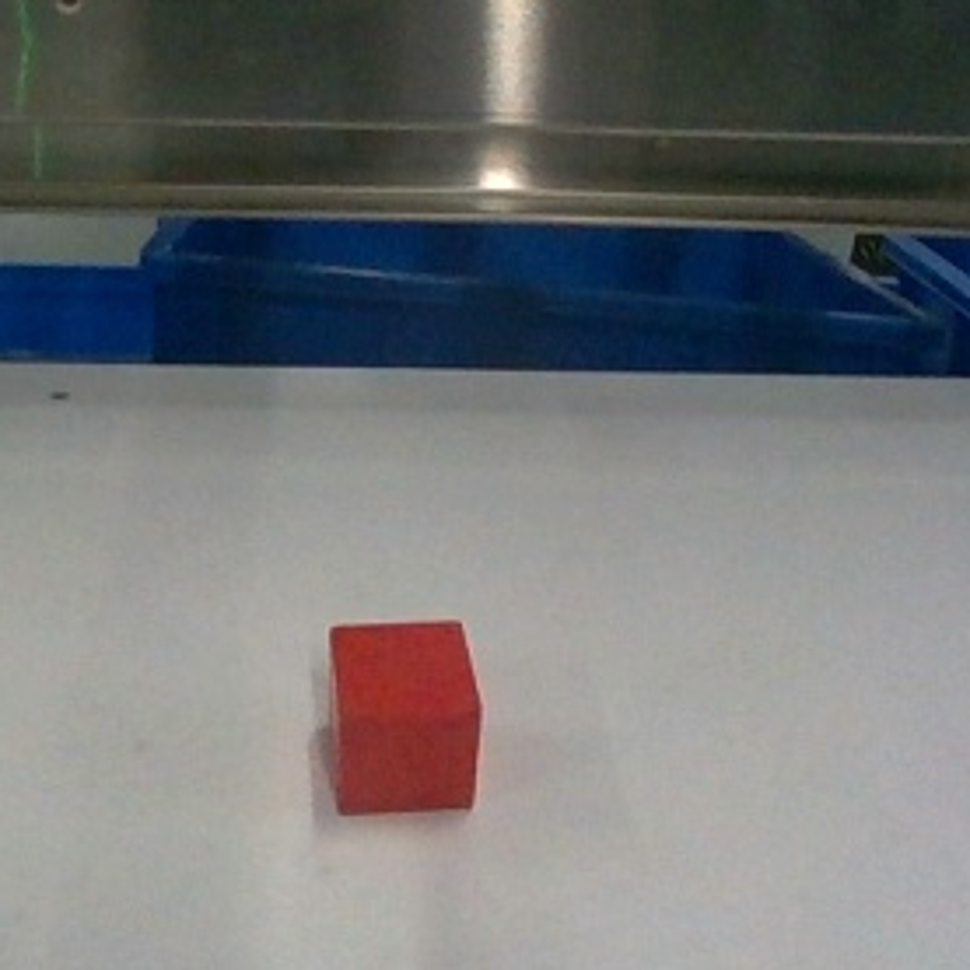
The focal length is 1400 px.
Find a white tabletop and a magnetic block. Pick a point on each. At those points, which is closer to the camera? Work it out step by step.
White tabletop: at (884, 639), depth ≈ 43.5 cm
Magnetic block: at (400, 712), depth ≈ 34.8 cm
Comparison: 34.8 < 43.5
Closer to the camera: magnetic block
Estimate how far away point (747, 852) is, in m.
0.355
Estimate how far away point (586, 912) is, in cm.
33.7
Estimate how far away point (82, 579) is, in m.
0.448
